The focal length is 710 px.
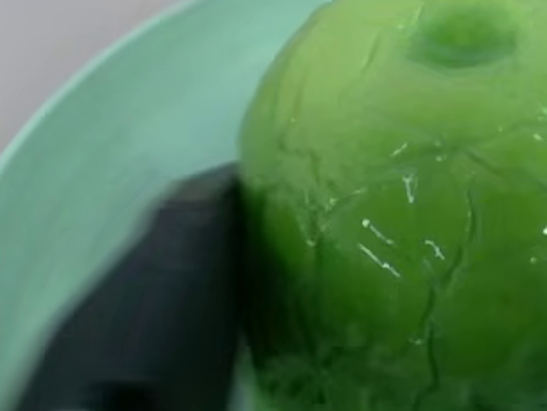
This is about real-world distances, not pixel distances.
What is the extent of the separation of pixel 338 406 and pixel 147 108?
92 mm

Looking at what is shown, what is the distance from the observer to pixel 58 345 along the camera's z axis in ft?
0.241

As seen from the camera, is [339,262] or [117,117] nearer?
[339,262]

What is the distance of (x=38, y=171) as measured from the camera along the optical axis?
0.476 feet

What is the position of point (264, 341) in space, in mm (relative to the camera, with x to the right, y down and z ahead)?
(-1, 17, 91)

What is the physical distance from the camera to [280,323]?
0.286 feet

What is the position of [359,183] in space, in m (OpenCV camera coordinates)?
(0.009, -0.002, 0.076)

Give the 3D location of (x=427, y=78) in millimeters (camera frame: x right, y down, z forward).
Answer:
(18, -15, 80)

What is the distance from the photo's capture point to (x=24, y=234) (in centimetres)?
13.8

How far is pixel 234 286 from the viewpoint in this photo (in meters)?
0.089

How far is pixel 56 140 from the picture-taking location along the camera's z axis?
0.488 feet

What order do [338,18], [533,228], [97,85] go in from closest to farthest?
[533,228], [338,18], [97,85]

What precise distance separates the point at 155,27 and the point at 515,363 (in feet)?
0.382

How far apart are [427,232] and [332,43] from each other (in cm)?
3.0

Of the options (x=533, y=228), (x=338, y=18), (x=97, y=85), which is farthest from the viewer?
(x=97, y=85)

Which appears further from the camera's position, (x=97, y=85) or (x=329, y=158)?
(x=97, y=85)

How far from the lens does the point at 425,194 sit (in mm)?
74

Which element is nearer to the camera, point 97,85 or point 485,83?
point 485,83

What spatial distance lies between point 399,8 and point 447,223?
34 millimetres

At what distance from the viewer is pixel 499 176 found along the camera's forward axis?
0.237 feet

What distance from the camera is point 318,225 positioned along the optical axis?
0.258ft
